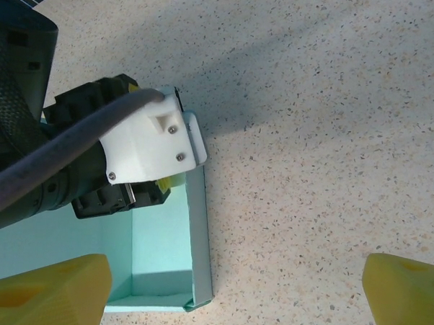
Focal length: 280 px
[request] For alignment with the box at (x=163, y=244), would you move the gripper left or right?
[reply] left
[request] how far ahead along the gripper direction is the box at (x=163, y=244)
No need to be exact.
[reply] 16 cm
